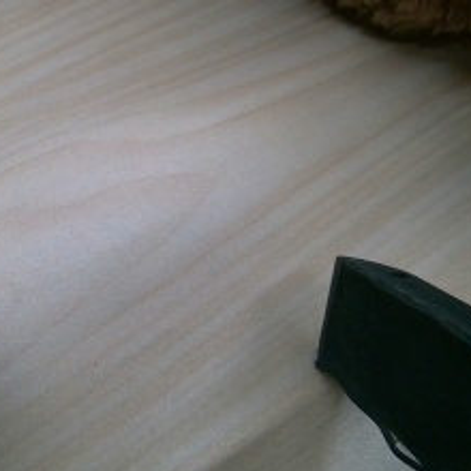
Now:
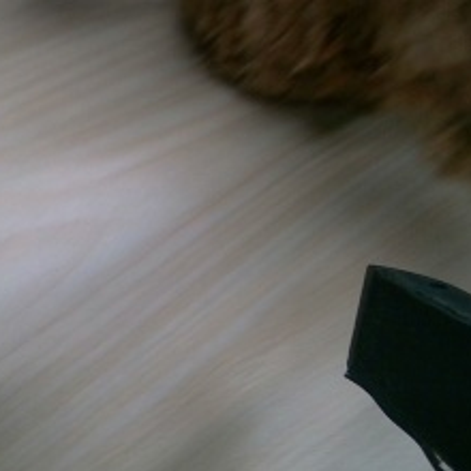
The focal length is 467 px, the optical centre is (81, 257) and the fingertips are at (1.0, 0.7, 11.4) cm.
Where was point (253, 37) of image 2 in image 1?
out of view
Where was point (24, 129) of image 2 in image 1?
[115, 71]
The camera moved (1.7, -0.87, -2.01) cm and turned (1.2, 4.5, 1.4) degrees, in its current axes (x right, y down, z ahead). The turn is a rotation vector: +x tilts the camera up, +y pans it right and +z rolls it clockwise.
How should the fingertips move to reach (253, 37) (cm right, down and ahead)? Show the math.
Match in image 1: out of view, so can't triangulate
Depth: about 16.0 cm
Right of the camera = (x - centre x) * depth / focal length = (253 - 81) * 16.0 / 467 = 5.9 cm
Down from the camera = (y - centre y) * depth / focal length = (37 - 257) * 16.0 / 467 = -7.5 cm
From the fingertips = (right, down, depth) - fingertips = (5.9, -7.5, 16.0) - (1.0, 0.7, 11.4) = (4.9, -8.2, 4.6) cm
Is that point where the fingertips would close? no
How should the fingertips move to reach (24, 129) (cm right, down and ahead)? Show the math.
Match in image 1: (115, 71)
Lens distortion: small
With the camera's turn undone = (115, 71) rotated by (-1.2, -4.5, -1.4) degrees = (74, 82)
Parallax in x = 74 - 24 = 50 px
Pixels from centre = 74 - 81 = -7 px
Depth = (focal length * move right - pixels from centre * move ahead) / parallax = (467 * 1.7 - (-7) * (-2.01)) / 50 = (793.9 - 14.07) / 50 = 779.83 / 50 = 15.6 cm
Right of the camera = (x - centre x) * depth / focal length = (24 - 81) * 15.6 / 467 = -1.9 cm
Down from the camera = (y - centre y) * depth / focal length = (129 - 257) * 15.6 / 467 = -4.3 cm
From the fingertips = (right, down, depth) - fingertips = (-1.9, -4.3, 15.6) - (1.0, 0.7, 11.4) = (-2.9, -5.0, 4.2) cm
Is that point where the fingertips would close? no
